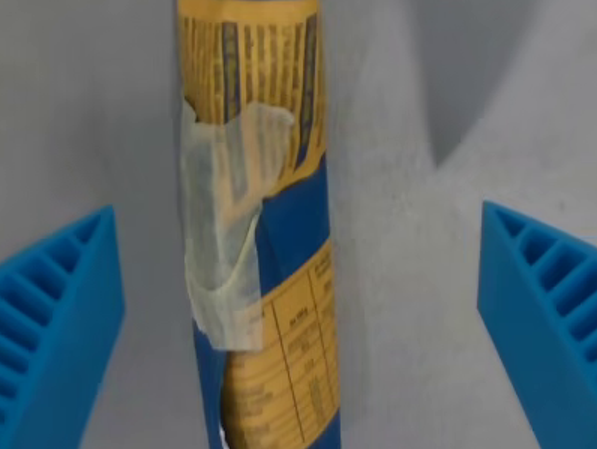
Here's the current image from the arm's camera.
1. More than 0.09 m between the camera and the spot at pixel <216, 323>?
yep
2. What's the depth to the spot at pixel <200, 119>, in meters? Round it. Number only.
0.19
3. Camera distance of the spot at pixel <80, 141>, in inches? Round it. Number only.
9
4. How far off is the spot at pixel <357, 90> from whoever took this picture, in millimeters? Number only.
218
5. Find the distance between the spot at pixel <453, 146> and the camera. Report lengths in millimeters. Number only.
225
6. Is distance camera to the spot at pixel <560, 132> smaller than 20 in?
yep
